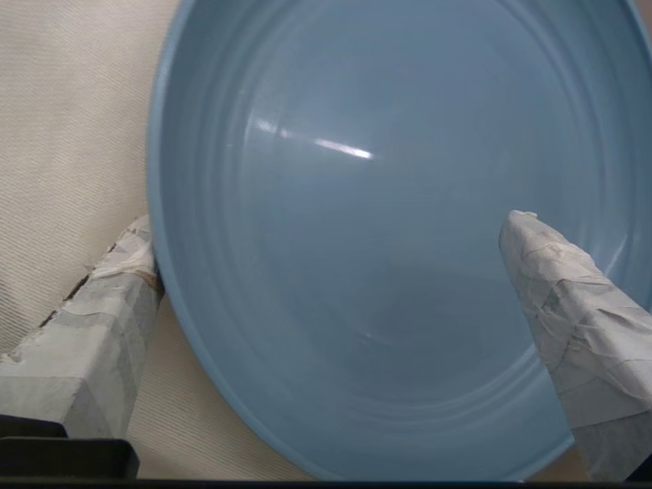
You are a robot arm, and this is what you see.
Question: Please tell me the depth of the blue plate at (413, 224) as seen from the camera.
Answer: 5.9 inches

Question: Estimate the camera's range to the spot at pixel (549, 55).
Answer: 6.7 inches

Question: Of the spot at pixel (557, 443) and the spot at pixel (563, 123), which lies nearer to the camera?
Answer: the spot at pixel (557, 443)

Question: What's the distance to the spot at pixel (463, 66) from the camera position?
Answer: 6.2 inches

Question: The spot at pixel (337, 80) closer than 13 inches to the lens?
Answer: yes

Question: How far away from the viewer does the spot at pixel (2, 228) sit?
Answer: 3.9 inches

